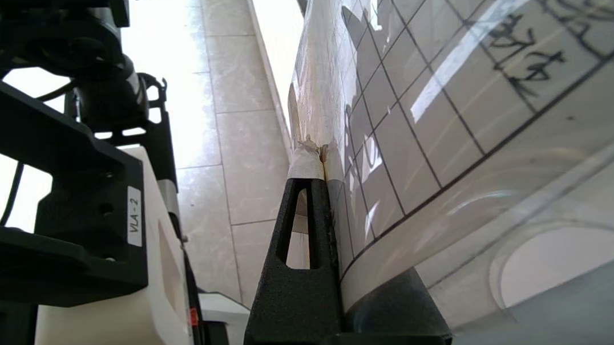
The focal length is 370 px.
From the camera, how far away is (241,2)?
2352 mm

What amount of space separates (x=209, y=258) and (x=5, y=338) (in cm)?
104.8

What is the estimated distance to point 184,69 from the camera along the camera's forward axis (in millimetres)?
1941

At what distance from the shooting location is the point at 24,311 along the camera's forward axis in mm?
352

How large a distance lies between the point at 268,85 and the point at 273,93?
0.113 meters

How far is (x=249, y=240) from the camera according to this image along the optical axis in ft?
4.705

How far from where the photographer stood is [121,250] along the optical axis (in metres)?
0.196

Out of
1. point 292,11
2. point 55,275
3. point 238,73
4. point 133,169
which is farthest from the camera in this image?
point 238,73

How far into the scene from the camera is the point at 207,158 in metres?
1.635

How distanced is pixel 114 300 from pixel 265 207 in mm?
1333

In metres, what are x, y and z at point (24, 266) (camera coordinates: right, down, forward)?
(-0.118, 0.039, 0.151)

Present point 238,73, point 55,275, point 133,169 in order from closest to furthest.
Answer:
point 55,275, point 133,169, point 238,73

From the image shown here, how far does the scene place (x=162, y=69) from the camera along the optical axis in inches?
75.62

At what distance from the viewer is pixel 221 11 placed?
7.455ft

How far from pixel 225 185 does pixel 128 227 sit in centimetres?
138.0

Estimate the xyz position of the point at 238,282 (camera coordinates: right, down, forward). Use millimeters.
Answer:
(-244, 395, 1335)

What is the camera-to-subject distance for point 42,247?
152 millimetres

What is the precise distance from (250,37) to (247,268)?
4.577 feet

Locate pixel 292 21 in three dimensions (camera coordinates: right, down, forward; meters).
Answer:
(-0.056, -0.582, 1.433)

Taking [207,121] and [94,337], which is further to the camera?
[207,121]

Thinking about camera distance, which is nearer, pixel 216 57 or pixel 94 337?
pixel 94 337

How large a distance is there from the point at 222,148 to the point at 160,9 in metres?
1.157

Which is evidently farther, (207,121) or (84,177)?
(207,121)
